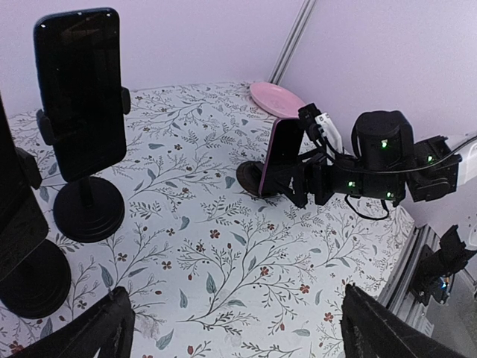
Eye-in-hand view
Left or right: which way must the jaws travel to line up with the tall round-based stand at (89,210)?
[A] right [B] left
[B]
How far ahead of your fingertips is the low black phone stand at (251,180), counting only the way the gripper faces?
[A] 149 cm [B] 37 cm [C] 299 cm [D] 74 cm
[B]
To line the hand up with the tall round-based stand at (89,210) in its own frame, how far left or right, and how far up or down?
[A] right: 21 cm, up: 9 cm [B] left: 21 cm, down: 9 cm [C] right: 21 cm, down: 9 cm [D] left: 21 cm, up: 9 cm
[B]
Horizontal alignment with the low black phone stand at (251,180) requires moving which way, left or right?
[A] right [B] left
[A]
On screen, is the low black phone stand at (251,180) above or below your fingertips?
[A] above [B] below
[A]
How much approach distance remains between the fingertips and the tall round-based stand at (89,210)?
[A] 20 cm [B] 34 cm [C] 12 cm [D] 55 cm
[A]
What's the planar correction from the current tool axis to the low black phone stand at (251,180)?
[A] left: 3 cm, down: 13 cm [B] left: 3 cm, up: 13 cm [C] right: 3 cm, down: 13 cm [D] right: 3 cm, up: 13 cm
[C]
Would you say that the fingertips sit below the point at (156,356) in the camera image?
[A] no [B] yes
[A]
